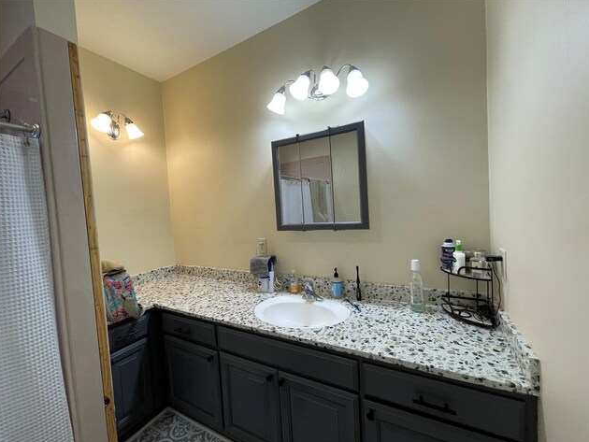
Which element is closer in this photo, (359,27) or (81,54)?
(359,27)

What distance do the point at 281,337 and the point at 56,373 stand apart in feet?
2.61

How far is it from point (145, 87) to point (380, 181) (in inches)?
85.5

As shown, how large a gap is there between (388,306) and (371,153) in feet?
2.87

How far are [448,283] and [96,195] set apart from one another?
94.0 inches

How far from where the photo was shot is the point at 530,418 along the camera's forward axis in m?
0.73

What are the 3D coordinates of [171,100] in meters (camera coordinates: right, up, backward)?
(-1.13, 1.10, -2.21)

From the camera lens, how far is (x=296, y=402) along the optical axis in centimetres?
113

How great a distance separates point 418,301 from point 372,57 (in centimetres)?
138

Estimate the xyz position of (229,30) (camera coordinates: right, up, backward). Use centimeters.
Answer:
(-45, 132, -168)

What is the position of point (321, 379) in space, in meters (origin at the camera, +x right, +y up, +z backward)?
(0.12, -0.70, -1.06)

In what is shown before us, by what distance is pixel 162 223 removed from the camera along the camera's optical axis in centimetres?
225

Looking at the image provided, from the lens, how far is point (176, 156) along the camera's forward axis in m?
2.24

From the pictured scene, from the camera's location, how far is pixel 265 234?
1823mm

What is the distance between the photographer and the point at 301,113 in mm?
1604

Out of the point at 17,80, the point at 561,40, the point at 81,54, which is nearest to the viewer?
the point at 561,40

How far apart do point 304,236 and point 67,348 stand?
1.24 meters

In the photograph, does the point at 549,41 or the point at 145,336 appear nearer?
the point at 549,41

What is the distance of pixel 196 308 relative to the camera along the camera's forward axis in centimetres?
147

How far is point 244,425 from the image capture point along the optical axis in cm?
131

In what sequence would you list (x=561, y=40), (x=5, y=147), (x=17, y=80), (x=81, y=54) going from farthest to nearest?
(x=81, y=54)
(x=17, y=80)
(x=5, y=147)
(x=561, y=40)

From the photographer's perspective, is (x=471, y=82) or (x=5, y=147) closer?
(x=5, y=147)

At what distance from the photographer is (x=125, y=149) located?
198 centimetres
